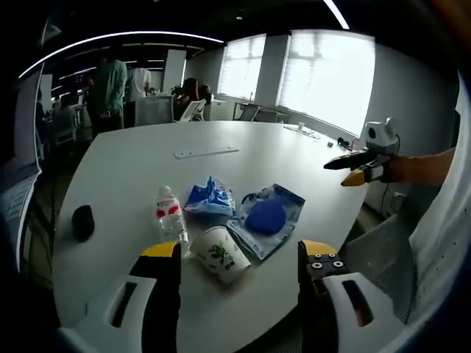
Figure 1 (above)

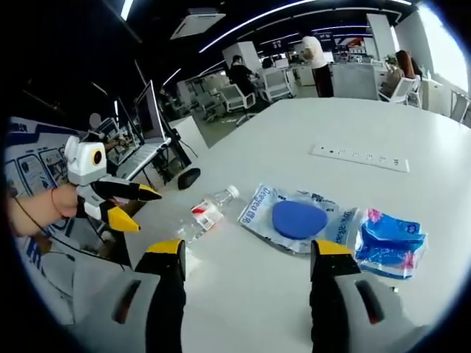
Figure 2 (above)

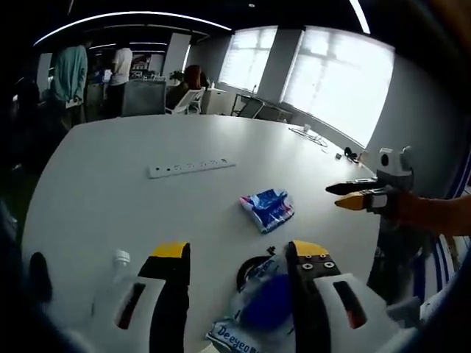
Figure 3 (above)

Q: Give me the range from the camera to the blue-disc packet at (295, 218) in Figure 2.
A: Its depth is about 26.3 centimetres.
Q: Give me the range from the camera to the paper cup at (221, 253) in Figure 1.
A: Somewhere near 20.5 centimetres.
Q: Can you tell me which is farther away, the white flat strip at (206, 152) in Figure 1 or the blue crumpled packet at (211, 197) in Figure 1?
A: The white flat strip is further.
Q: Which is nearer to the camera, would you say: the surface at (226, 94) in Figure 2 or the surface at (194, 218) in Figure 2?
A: I'd say the surface at (194, 218) in Figure 2.
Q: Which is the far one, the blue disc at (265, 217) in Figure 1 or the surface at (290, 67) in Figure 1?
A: the surface at (290, 67) in Figure 1
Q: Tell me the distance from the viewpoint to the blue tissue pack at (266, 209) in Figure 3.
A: The blue tissue pack at (266, 209) in Figure 3 sits about 35.5 centimetres away.
